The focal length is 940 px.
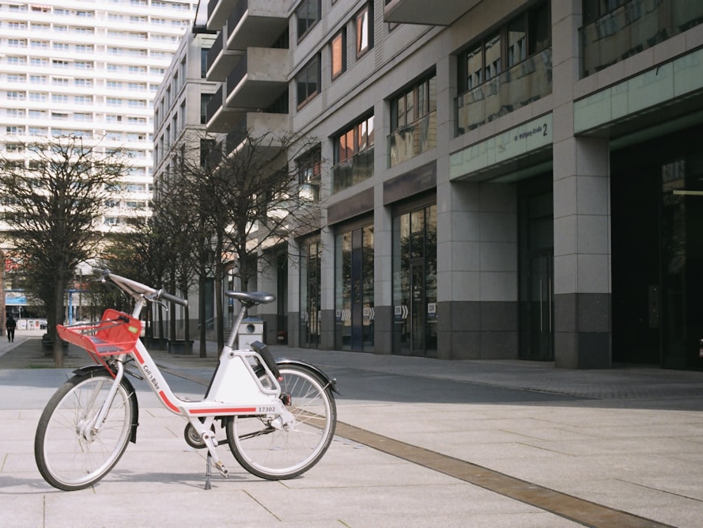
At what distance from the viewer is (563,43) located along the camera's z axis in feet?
60.1

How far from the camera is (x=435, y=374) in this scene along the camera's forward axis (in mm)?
17166

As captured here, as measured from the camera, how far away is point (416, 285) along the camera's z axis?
25.8 meters

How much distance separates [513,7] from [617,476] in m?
16.0

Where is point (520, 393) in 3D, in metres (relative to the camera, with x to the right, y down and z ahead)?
(2.29, 1.76, 12.80)

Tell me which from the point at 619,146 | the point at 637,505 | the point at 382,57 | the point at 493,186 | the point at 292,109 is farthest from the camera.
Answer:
the point at 292,109

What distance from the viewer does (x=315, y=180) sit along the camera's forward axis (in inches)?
1377

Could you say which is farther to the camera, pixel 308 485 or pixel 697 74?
pixel 697 74

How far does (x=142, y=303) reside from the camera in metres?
5.80

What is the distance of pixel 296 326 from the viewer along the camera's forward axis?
1499 inches

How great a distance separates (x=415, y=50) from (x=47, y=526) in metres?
22.3

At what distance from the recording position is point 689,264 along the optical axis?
17.6 metres

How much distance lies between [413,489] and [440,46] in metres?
19.6

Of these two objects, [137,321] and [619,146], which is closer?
[137,321]

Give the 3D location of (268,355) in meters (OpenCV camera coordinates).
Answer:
(-0.52, 0.57, 5.88)

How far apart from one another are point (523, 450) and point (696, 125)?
1160cm

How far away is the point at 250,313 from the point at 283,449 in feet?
118

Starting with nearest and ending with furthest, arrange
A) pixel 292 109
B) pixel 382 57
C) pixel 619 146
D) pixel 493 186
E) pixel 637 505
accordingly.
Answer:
pixel 637 505, pixel 619 146, pixel 493 186, pixel 382 57, pixel 292 109

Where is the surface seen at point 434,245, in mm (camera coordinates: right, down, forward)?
(2167, -475, 24615)

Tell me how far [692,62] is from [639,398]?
222 inches

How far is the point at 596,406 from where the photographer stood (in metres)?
10.8

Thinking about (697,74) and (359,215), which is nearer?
(697,74)

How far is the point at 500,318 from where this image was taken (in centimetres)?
2307
